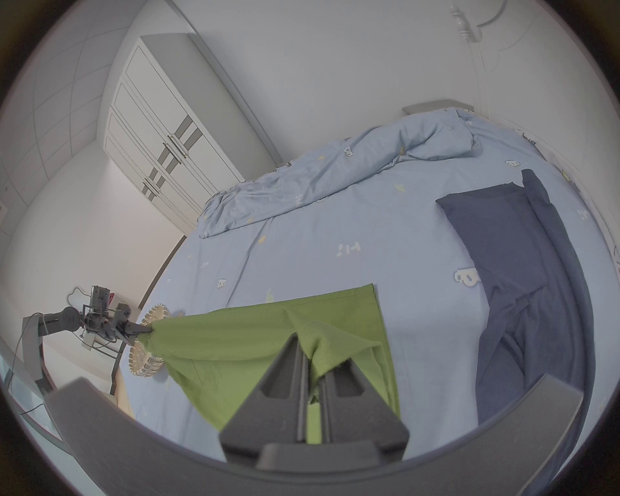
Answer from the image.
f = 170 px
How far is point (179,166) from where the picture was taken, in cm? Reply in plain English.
Relative to the camera, point (179,166) sits at a depth of 112.8 centimetres.
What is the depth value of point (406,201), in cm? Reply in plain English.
The picture puts point (406,201) at a depth of 34.7 centimetres.
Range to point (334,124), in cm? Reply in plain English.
Point (334,124) sits 114.6 centimetres from the camera.
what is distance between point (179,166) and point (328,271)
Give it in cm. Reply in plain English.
The actual distance between point (179,166) and point (328,271) is close to 160.0 centimetres.
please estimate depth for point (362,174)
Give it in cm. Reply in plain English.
As far as I can tell, point (362,174) is 47.8 centimetres from the camera.
